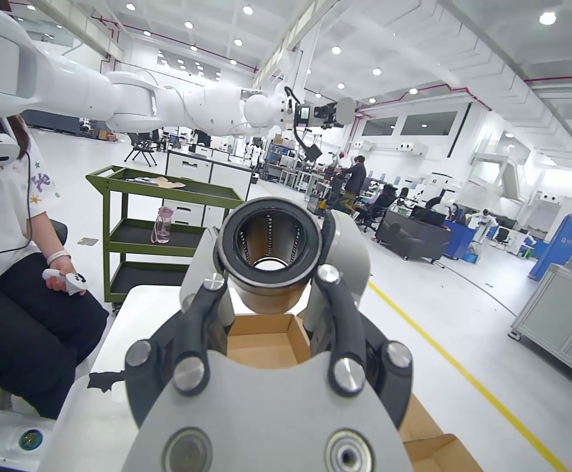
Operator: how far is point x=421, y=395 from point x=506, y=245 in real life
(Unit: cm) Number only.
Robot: 576.3
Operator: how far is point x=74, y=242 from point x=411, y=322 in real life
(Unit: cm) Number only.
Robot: 284.0
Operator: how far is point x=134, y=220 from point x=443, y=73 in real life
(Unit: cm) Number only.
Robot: 519.2
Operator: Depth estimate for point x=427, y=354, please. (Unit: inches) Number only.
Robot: 54.7
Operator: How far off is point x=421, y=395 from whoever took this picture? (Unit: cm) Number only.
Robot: 109.0
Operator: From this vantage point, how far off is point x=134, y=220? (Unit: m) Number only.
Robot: 1.323
